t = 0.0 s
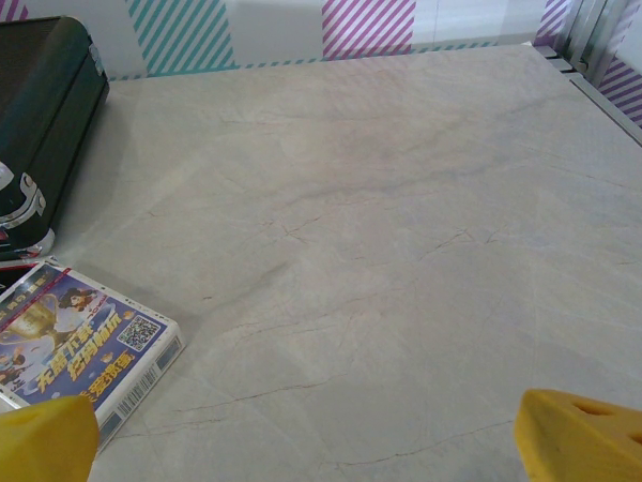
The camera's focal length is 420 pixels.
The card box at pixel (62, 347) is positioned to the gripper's left.
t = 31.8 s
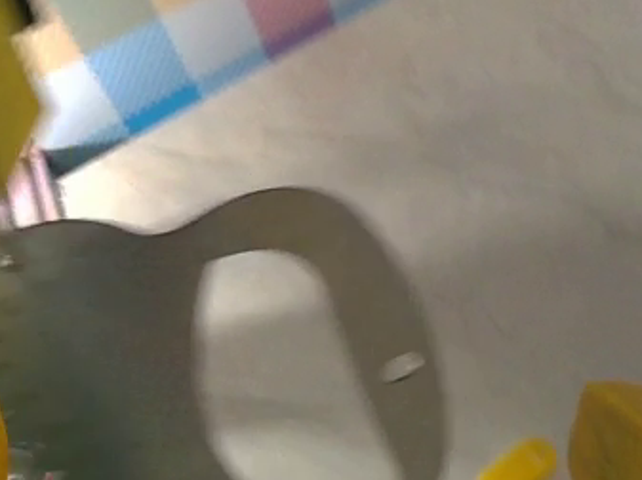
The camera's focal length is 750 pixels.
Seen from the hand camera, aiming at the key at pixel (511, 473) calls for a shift down.
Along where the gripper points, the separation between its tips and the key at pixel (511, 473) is 22.0 cm.
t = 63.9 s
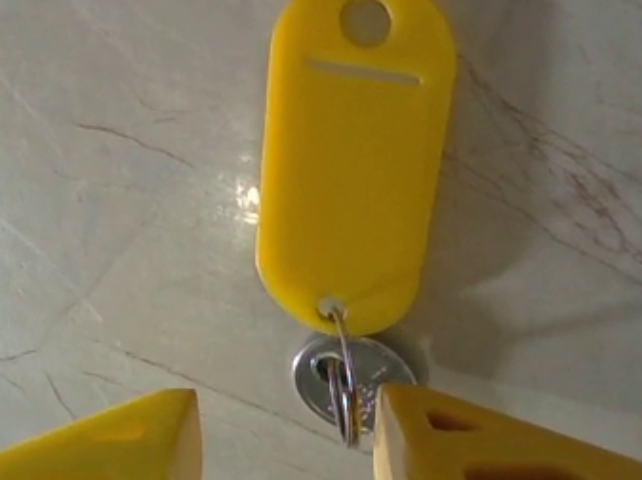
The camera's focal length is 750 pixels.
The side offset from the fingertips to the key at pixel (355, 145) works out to 0.8 cm right.
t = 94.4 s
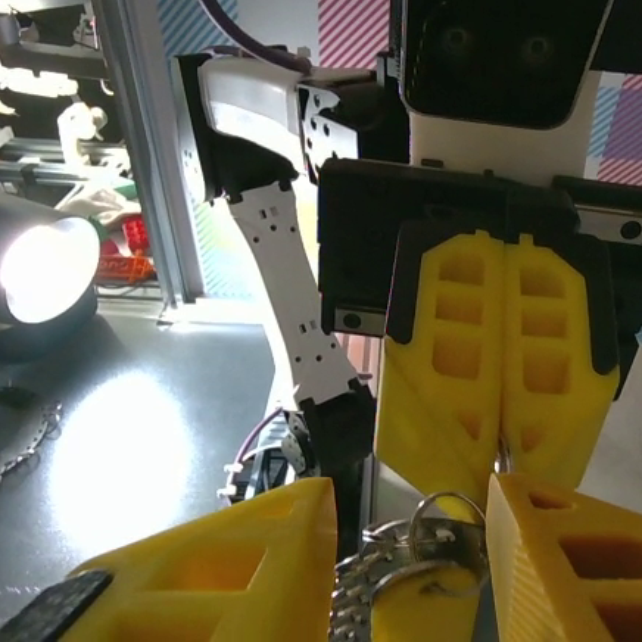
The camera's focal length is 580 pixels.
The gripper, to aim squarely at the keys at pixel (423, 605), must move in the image down.
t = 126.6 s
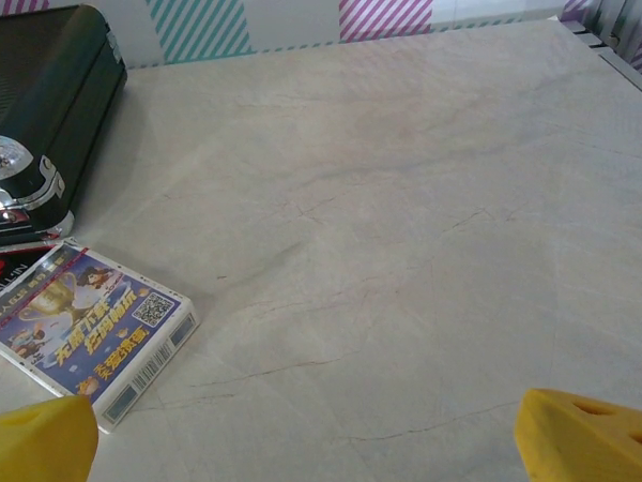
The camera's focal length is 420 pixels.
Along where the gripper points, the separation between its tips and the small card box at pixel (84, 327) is 8.0 cm.
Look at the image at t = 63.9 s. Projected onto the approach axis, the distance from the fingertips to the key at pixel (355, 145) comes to 1.3 cm.
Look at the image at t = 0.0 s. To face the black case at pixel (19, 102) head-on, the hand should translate 15.6 cm left and 4.8 cm up.
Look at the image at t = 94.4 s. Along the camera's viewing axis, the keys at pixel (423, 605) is 11.5 cm out.
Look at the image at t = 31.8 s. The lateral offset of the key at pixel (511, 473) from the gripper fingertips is 12.8 cm right.
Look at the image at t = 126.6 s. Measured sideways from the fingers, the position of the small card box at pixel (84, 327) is 9.4 cm left.
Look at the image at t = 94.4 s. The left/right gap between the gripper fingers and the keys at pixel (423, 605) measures 0.3 cm right.
